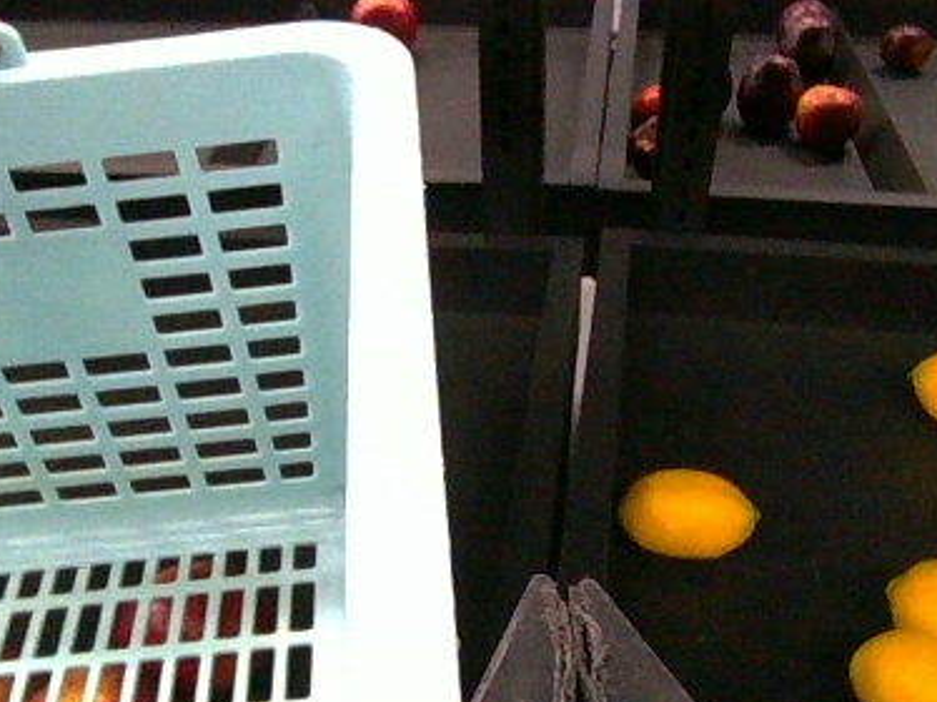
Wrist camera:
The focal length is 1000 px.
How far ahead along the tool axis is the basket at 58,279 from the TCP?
Something like 22.8 cm.
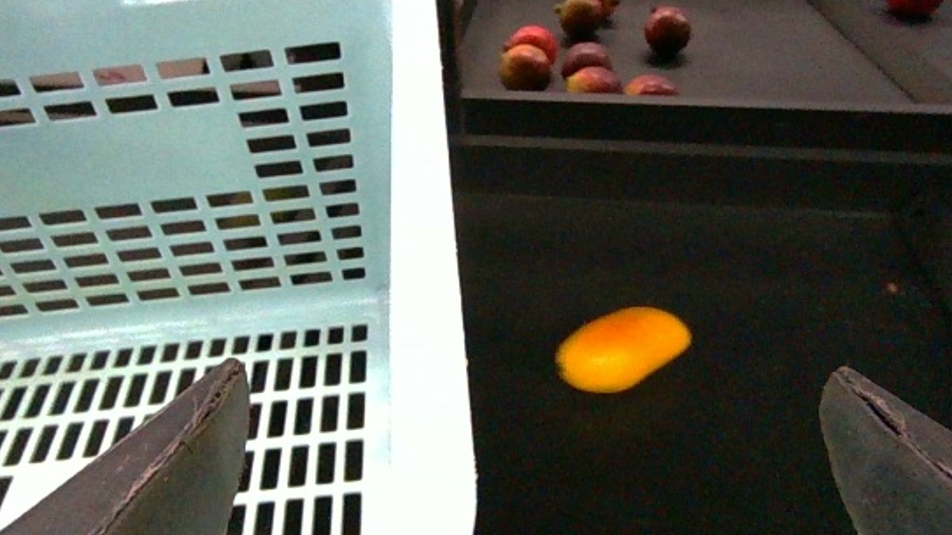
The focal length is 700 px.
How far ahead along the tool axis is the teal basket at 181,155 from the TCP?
Something like 23.8 cm.
